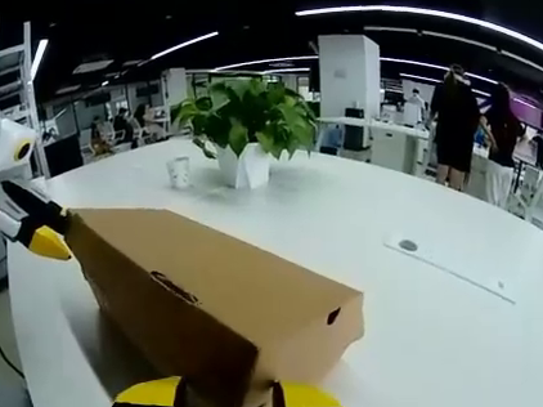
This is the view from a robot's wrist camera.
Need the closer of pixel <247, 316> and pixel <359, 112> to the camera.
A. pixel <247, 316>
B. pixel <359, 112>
A

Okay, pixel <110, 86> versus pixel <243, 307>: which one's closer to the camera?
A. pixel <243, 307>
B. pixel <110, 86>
A

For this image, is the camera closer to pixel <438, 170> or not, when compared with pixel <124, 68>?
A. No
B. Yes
B

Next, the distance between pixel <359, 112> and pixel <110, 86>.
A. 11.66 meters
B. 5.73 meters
B

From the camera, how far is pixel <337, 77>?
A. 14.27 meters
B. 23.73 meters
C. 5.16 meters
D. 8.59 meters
C

